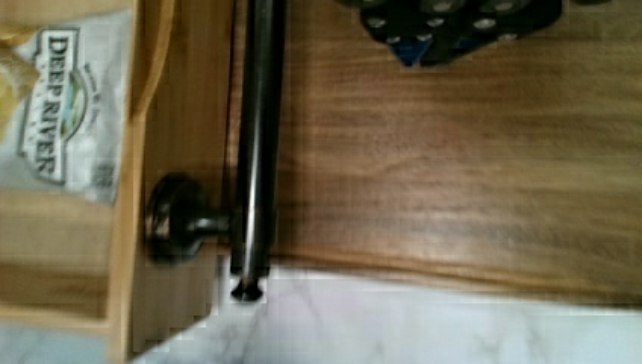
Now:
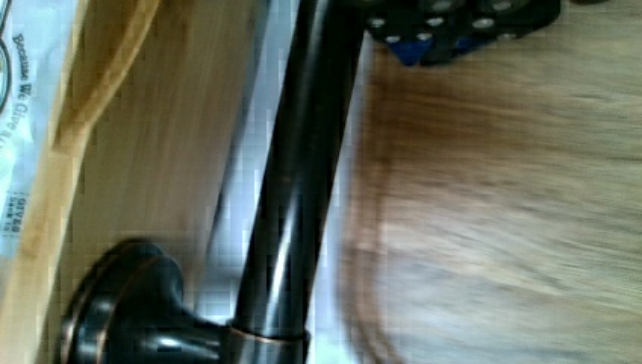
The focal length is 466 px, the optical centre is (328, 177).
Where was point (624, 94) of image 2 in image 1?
[328, 42]
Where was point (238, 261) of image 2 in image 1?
hidden
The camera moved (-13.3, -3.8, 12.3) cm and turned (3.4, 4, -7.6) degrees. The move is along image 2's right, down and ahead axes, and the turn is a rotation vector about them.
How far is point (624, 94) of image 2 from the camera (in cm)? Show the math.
Same point in image 1: (328, 42)
Lens distortion: small
Without the rotation = (328, 42) rotated by (-3.4, -4, 7.6) degrees = (312, 70)
Parallax in x = 312 - 624 = -312 px
Pixels from centre = 312 - 328 = -16 px
Depth = (focal length * move right - pixels from centre * move ahead) / parallax = (466 * (-13.3) - (-16) * 12.3) / (-312) = (-6197.8 - (-196.8)) / (-312) = -6001 / (-312) = 19.2 cm
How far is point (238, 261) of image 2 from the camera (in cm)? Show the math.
Same point in image 1: hidden, so can't triangulate
Estimated depth: about 21.5 cm
